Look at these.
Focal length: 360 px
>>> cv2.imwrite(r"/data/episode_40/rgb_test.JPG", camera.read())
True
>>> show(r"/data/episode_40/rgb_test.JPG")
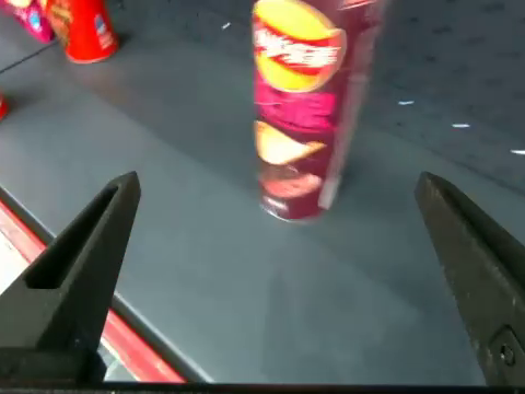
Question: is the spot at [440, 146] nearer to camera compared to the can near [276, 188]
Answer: No

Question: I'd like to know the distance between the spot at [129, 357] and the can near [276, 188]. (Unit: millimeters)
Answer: 160

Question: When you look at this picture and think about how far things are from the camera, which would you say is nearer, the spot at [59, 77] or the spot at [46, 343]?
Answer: spot at [46, 343]

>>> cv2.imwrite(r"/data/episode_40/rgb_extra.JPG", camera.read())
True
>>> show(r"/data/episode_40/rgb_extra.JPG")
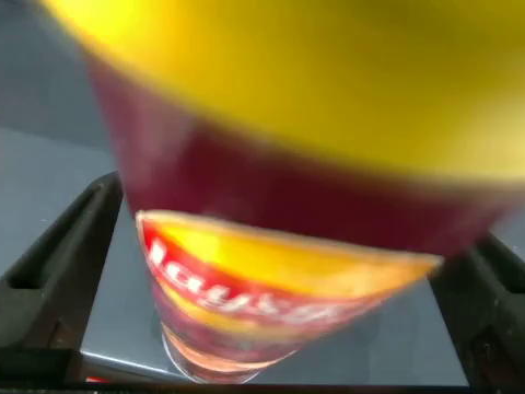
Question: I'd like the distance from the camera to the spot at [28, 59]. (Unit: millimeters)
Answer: 303

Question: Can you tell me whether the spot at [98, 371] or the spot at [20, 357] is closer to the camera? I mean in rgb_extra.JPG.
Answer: spot at [20, 357]

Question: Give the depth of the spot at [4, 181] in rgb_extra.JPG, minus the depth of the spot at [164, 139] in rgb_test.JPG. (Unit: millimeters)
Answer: -135

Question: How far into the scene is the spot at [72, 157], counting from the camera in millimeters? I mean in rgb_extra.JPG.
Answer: 253

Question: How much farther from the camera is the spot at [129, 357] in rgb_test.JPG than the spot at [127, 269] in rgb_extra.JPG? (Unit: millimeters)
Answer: 33

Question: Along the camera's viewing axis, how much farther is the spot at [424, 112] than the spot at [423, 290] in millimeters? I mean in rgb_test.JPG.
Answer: 66

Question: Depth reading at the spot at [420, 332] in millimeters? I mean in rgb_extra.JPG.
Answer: 230

